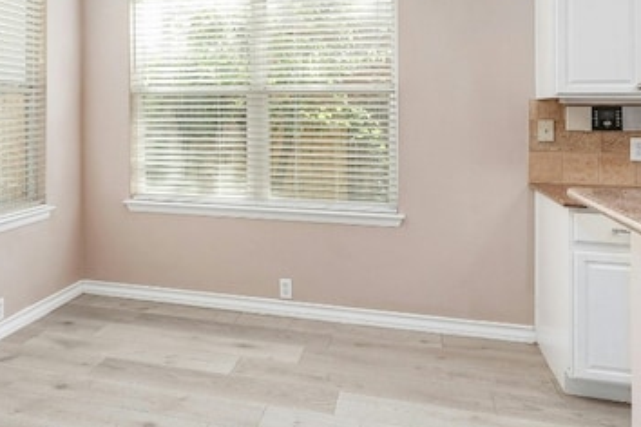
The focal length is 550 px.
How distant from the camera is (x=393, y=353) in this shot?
3182 mm

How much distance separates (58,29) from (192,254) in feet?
5.71

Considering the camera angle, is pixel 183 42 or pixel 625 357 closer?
pixel 625 357

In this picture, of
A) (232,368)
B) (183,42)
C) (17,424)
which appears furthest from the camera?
(183,42)

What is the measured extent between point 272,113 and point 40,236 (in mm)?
1684

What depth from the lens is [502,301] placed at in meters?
3.44

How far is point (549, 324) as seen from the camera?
3.10 m

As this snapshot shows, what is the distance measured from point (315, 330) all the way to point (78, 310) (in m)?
1.57

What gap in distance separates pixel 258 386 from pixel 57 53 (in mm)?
2439

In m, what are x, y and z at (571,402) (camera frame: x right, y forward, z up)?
(1.12, 2.75, -0.84)

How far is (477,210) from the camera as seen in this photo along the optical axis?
11.1 ft

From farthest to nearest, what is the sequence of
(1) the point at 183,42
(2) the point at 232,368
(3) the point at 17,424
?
(1) the point at 183,42, (2) the point at 232,368, (3) the point at 17,424

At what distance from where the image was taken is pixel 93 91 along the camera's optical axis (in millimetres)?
3698

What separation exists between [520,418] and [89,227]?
9.58 ft

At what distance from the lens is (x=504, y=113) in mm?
3262

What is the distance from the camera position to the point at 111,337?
3.21 metres

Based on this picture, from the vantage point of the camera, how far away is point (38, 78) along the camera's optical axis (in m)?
3.29

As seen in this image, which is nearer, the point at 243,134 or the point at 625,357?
the point at 625,357

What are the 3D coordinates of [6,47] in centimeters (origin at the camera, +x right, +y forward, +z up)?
(-183, 297, 96)

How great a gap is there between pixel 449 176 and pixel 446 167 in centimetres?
6

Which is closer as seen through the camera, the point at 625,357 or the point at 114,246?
the point at 625,357

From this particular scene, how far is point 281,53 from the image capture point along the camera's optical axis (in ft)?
11.3

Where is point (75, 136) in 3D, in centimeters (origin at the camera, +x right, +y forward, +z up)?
(-172, 369, 54)
